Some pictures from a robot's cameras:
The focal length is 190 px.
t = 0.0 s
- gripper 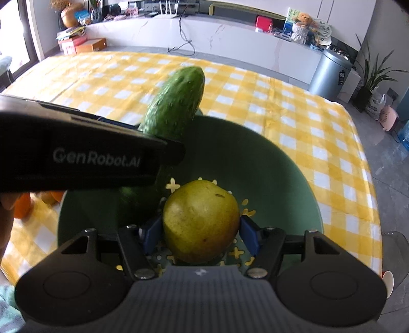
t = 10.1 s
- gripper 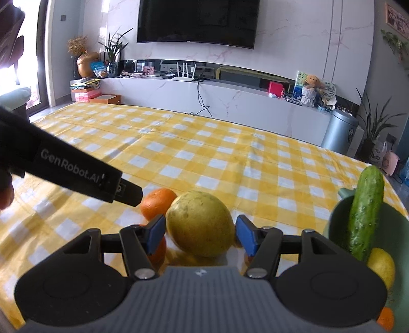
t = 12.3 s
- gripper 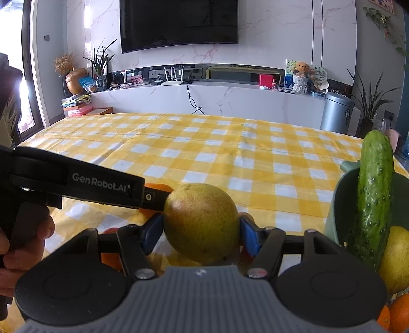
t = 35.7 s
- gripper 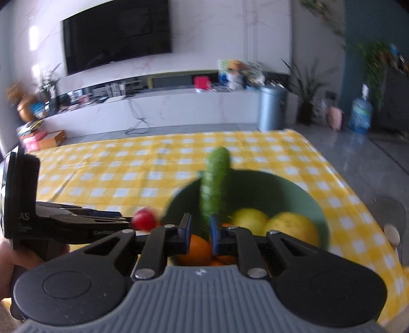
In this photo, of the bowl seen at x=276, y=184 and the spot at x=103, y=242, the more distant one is the bowl seen at x=276, y=184.
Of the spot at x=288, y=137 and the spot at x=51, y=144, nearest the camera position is the spot at x=288, y=137.
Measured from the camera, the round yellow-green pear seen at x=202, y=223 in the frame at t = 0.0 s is 11.1 centimeters away.
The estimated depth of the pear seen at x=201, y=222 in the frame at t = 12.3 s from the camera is 11.5 centimeters.
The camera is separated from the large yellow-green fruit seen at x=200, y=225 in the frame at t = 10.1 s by 15.5 centimeters.
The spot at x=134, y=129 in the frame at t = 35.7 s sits 174.7 centimeters from the camera.
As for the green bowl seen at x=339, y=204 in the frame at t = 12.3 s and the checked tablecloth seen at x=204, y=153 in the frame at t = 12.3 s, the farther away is the checked tablecloth.
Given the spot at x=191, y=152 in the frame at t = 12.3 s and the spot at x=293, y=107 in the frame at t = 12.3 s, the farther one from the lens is the spot at x=293, y=107 in the frame at t = 12.3 s.
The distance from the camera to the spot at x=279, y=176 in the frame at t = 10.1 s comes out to 32.5 centimeters.
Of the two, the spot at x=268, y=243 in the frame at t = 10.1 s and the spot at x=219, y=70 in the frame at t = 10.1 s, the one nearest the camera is the spot at x=268, y=243 in the frame at t = 10.1 s.
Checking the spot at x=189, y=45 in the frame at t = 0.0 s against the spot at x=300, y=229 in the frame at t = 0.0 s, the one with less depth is the spot at x=300, y=229 in the frame at t = 0.0 s.
